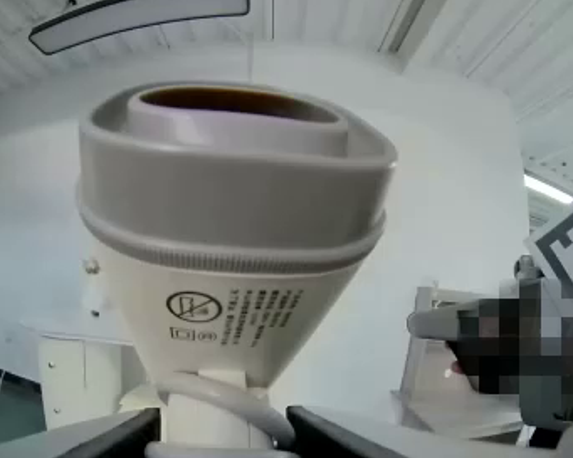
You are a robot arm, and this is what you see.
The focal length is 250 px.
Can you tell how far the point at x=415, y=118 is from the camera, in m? 1.55 meters.
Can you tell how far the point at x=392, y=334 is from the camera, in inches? 52 inches.
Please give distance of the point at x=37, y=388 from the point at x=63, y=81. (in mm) 2430 millimeters.
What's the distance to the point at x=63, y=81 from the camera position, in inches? 56 inches.
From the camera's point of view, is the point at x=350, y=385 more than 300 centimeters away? No.
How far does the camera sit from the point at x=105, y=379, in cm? 77 centimeters.
